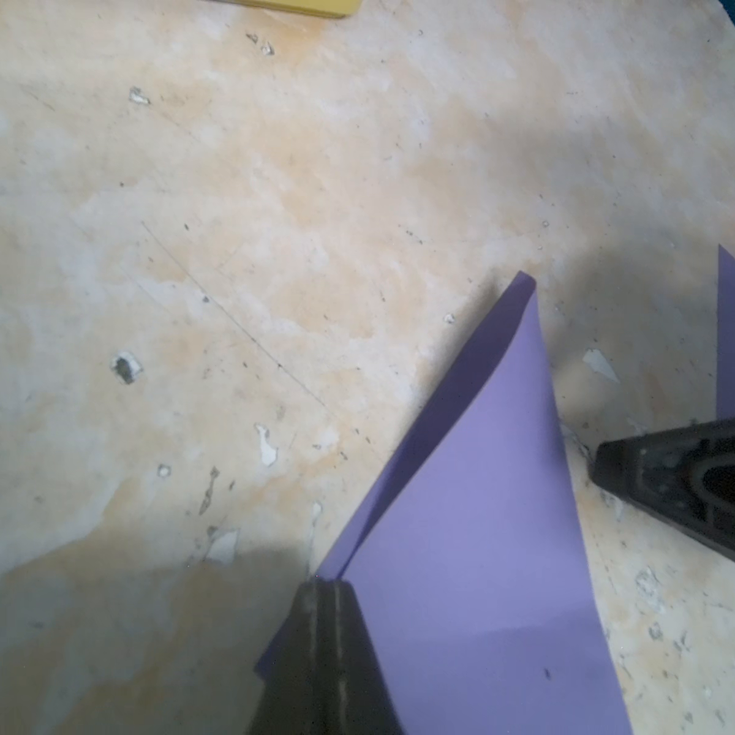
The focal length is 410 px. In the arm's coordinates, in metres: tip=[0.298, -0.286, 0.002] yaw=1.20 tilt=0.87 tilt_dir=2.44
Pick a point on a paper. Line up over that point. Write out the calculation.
Paper: at (466, 570)
Going straight down, the gripper lands at: (332, 601)
Offset right in the image ≈ 0.033 m
Offset up in the image ≈ 0.005 m
Image right, in the arm's axes = (cos(yaw), sin(yaw)) = (cos(1.20), sin(1.20)) = (0.362, 0.932)
Image up, in the arm's axes = (-sin(yaw), cos(yaw)) = (-0.932, 0.362)
Move = offset right · image right + offset up · image up = 0.033 · (0.362, 0.932) + 0.005 · (-0.932, 0.362) = (0.007, 0.033) m
New position = tip + move = (0.298, -0.286) + (0.007, 0.033) = (0.305, -0.253) m
Distance to move = √(0.007² + 0.033²) = 0.034 m
Already lined up (within 0.02 m)? 0.034 ≥ 0.02, so no
